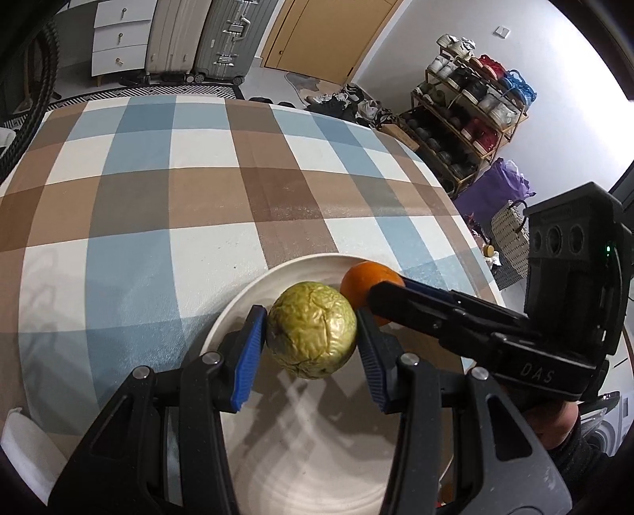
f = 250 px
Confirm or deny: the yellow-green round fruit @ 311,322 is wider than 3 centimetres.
yes
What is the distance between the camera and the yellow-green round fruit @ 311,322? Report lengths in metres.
Roughly 0.109 metres from the viewpoint.
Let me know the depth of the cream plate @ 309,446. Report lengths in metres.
0.130 metres.
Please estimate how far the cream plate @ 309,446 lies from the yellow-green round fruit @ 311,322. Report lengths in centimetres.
Around 10.4 centimetres, point to point.
